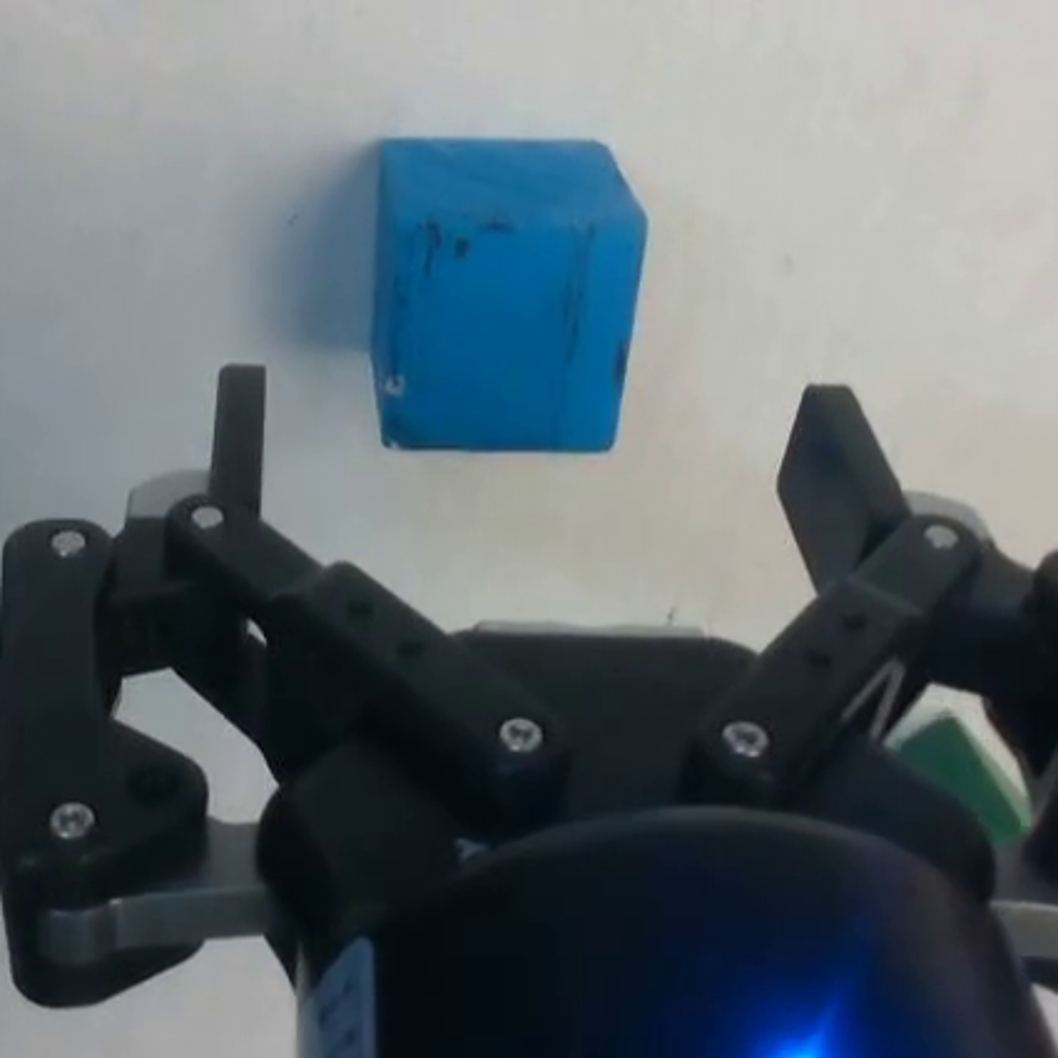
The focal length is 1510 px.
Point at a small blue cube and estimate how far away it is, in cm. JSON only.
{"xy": [511, 242], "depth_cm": 28.6}
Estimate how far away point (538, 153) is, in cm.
32.0
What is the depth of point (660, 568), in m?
0.391
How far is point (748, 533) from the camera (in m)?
0.386
